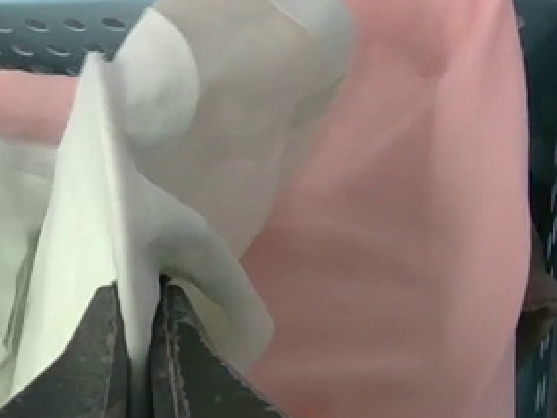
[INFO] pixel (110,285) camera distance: 13 centimeters
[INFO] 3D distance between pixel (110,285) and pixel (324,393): 8 centimeters
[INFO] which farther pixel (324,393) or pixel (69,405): pixel (324,393)
